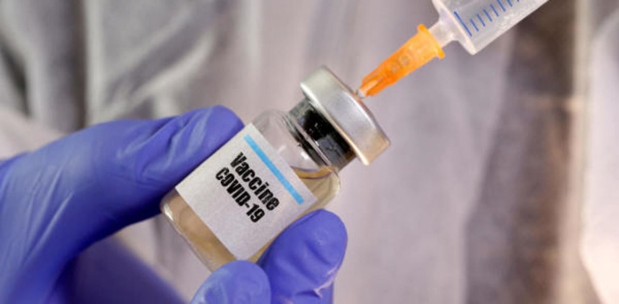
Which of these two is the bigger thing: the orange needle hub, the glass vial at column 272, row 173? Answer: glass vial
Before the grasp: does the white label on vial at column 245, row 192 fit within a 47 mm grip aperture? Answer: yes
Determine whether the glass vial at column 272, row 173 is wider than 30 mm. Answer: no
